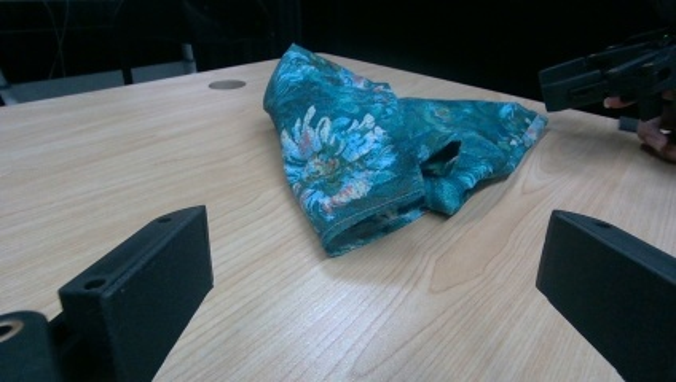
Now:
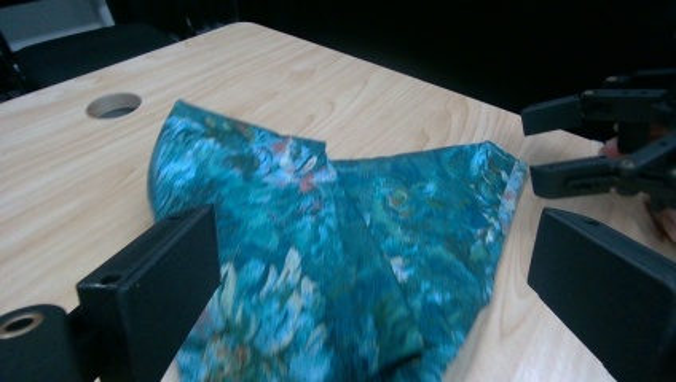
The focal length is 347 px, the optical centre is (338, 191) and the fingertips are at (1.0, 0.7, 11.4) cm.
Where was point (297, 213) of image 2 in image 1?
[371, 101]
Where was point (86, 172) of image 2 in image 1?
[212, 110]
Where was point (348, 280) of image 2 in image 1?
[406, 133]
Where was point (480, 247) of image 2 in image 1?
[506, 144]
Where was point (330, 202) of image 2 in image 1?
[394, 100]
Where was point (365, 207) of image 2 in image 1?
[418, 114]
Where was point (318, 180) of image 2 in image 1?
[385, 90]
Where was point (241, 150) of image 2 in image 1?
[332, 75]
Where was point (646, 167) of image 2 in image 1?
[627, 70]
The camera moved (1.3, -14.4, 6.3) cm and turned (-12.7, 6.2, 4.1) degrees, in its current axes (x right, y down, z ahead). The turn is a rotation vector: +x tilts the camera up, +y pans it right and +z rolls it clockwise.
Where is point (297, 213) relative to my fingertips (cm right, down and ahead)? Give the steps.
Match in image 1: (371, 101)
Lens distortion: small
Without the rotation = (371, 101) rotated by (12.7, -6.2, -4.1) degrees = (324, 12)
Parallax in y = 12 - 213 = -201 px
Pixels from centre = 12 - 191 = -179 px
Depth = (focal length * move down - pixels from centre * move ahead) / parallax = (347 * (-14.4) - (-179) * 6.3) / (-201) = (-4996.8 - (-1127.7)) / (-201) = -3869.1 / (-201) = 19.2 cm
Right of the camera = (x - centre x) * depth / focal length = (297 - 338) * 19.2 / 347 = -2.3 cm
Down from the camera = (y - centre y) * depth / focal length = (213 - 191) * 19.2 / 347 = 1.2 cm
Offset = (right, down, depth) - fingertips = (-2.3, 1.2, 19.2) - (1.0, 0.7, 11.4) = (-3.3, 0.5, 7.8) cm
If I closed now, would that point be between the fingertips? no
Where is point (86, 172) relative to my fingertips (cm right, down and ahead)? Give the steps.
Match in image 1: (212, 110)
Lens distortion: small
Without the rotation = (212, 110) rotated by (12.7, -6.2, -4.1) degrees = (146, 29)
Parallax in y = 29 - 172 = -143 px
Pixels from centre = 29 - 191 = -162 px
Depth = (focal length * move down - pixels from centre * move ahead) / parallax = (347 * (-14.4) - (-162) * 6.3) / (-143) = (-4996.8 - (-1020.6)) / (-143) = -3976.2 / (-143) = 27.8 cm
Right of the camera: about -20.4 cm
Down from the camera: about -1.5 cm
Offset = (right, down, depth) - fingertips = (-20.4, -1.5, 27.8) - (1.0, 0.7, 11.4) = (-21.4, -2.2, 16.4) cm
If I closed now, would that point be between the fingertips? no
